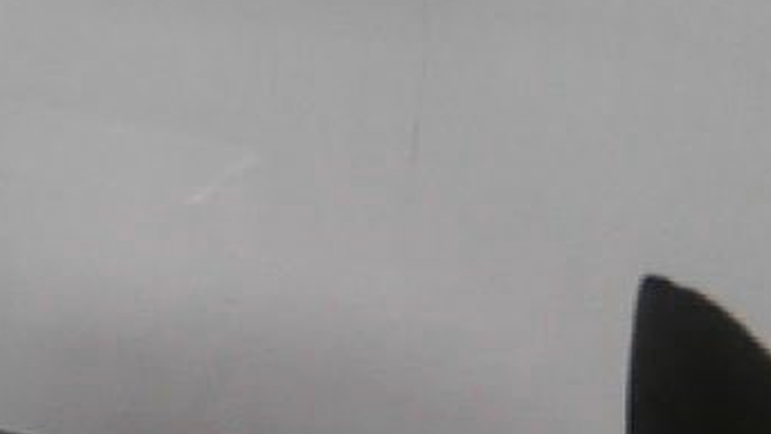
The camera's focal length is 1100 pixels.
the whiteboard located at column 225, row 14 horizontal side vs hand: left
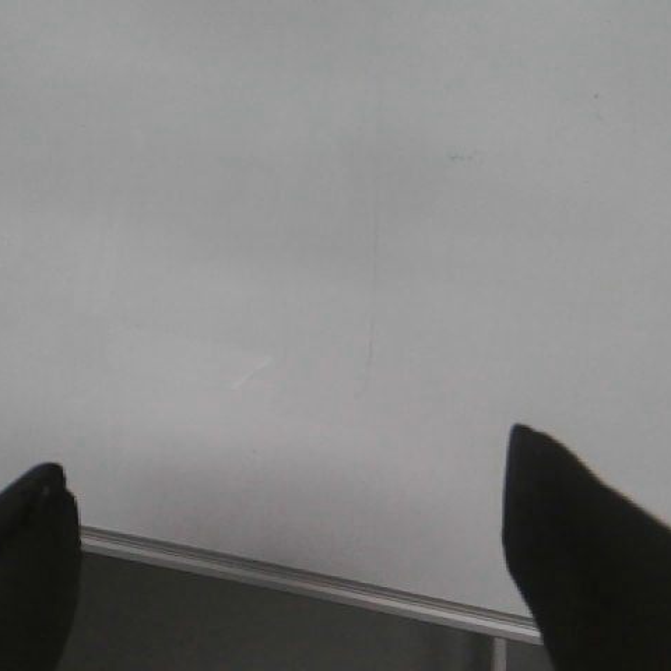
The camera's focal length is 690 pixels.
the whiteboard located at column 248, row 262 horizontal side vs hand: left
